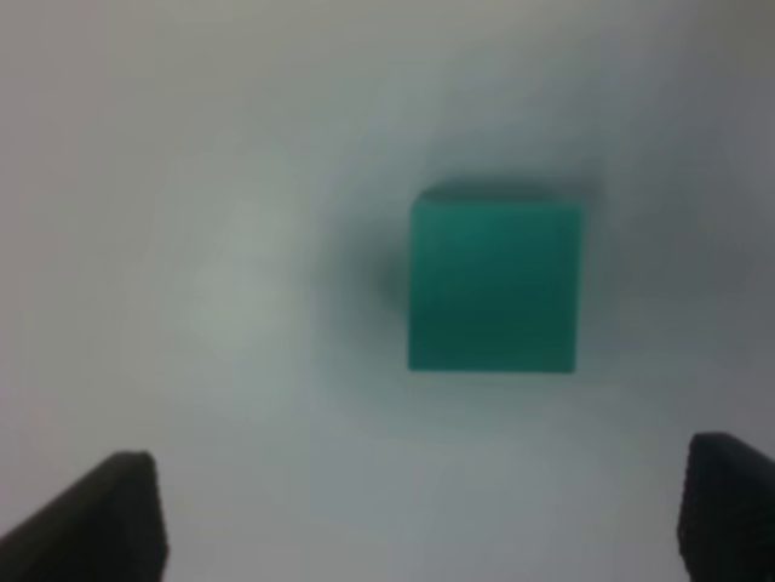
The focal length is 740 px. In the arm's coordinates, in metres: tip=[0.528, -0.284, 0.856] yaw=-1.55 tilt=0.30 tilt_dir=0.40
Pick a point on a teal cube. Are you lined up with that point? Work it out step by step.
Teal cube: at (493, 283)
Where the gripper would land: (423, 358)
Offset right in the image ≈ 0.017 m
Offset up in the image ≈ 0.026 m
Image right, in the arm's axes = (cos(yaw), sin(yaw)) = (cos(-1.55), sin(-1.55)) = (0.021, -1.000)
Image up, in the arm's axes = (-sin(yaw), cos(yaw)) = (1.000, 0.021)
Move = offset right · image right + offset up · image up = 0.017 · (0.021, -1.000) + 0.026 · (1.000, 0.021) = (0.026, -0.016) m
New position = tip + move = (0.528, -0.284) + (0.026, -0.016) = (0.554, -0.300) m
Length of the move = √(0.026² + (-0.016)²) = 0.031 m
Lined up (within 0.02 m)? 0.031 ≥ 0.02, so no
